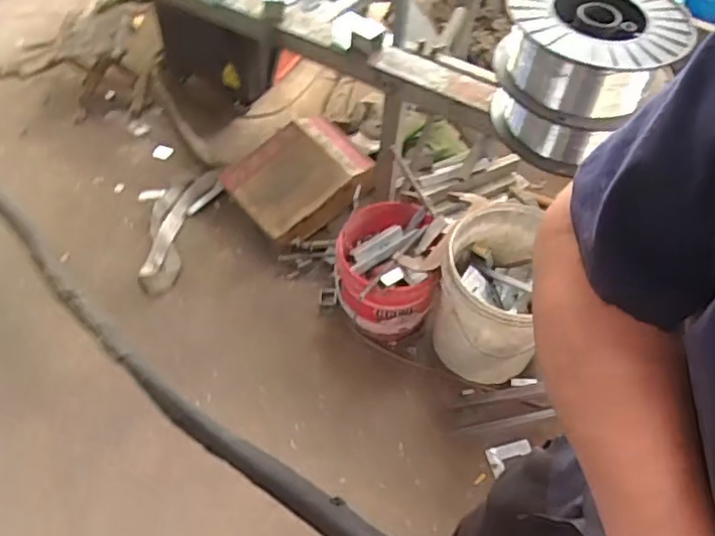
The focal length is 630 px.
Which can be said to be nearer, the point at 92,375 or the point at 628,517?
the point at 628,517

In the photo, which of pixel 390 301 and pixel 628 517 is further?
pixel 390 301

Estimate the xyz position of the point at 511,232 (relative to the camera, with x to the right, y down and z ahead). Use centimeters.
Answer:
(38.1, -8.8, 154.3)

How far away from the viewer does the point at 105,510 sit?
1450 mm

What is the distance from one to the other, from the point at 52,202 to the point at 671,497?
1871mm

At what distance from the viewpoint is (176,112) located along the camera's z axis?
2.068 metres

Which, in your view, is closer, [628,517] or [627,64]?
[628,517]

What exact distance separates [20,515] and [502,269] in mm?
1225

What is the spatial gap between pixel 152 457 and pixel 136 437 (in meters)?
0.072

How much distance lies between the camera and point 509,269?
155.2 cm

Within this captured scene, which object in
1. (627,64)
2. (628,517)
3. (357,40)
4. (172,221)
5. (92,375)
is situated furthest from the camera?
(172,221)

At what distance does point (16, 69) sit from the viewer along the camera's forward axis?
2265 mm

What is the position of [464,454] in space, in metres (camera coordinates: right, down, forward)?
(0.259, 0.452, 1.516)

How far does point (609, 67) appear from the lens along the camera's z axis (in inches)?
32.58

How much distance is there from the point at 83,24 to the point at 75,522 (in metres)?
1.452

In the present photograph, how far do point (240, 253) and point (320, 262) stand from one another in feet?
0.776

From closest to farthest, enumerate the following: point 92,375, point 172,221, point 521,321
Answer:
point 521,321 → point 92,375 → point 172,221

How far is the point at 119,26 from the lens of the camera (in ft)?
6.537

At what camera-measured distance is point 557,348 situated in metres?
0.343

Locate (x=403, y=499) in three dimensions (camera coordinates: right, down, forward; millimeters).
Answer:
(107, 530, 1443)

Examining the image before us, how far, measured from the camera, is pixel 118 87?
2.205 meters

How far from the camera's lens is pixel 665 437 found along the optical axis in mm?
299

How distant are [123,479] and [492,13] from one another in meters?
1.878
